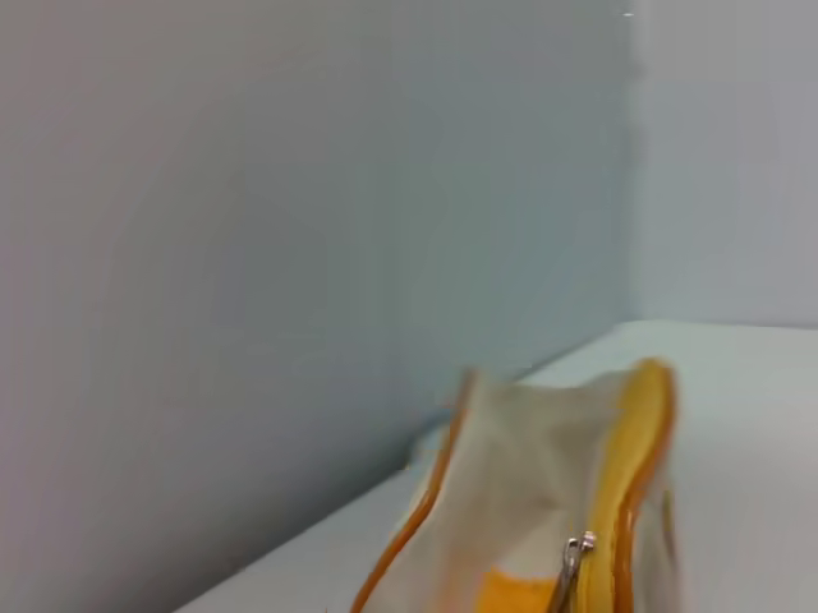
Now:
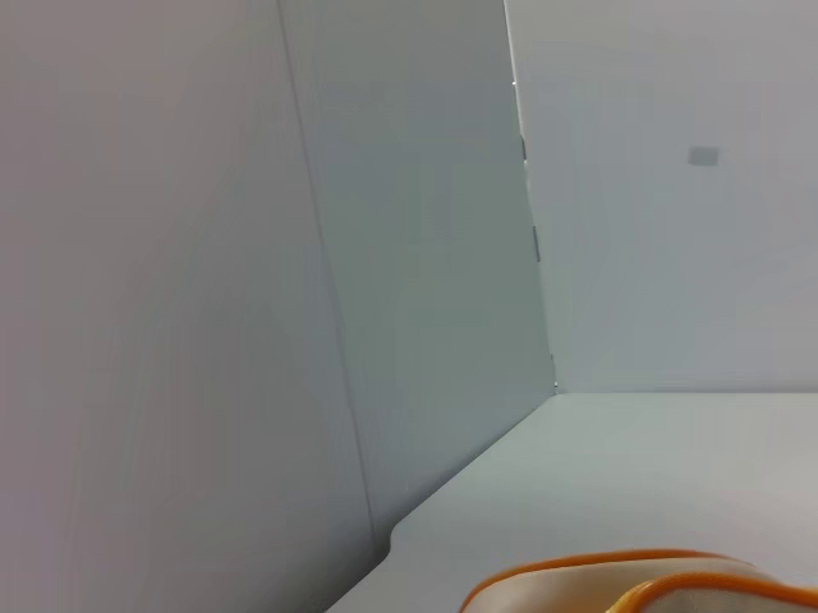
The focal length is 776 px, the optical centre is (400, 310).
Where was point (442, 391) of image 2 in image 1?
[500, 297]
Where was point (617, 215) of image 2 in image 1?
[727, 117]
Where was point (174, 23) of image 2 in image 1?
out of view
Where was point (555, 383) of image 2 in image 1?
[632, 308]
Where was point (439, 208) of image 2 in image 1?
[516, 88]
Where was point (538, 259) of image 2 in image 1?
[628, 166]
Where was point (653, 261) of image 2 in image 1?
[764, 173]
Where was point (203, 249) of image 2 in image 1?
[224, 86]
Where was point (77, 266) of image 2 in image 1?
[64, 79]
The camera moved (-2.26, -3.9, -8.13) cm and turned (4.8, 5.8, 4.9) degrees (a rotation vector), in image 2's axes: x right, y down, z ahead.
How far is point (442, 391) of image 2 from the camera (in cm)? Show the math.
Match in image 1: (500, 297)
Lens distortion: small
With the camera's turn undone = (500, 297) rotated by (-4.8, -5.8, -4.9) degrees = (422, 357)
Parallax in y = 357 − 391 = -34 px
Pixels from centre = 357 − 310 = 47 px
Depth = (focal length × move down − pixels from centre × move ahead) ÷ parallax = (776 × (-3.9) − 47 × (-8.13)) ÷ (-34) = (-3026.4 − (-382.11)) ÷ (-34) = -2644.29 ÷ (-34) = 77.8 cm
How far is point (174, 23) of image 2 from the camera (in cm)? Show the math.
Match in image 1: out of view, so can't triangulate
Estimated depth ≈ 52.4 cm
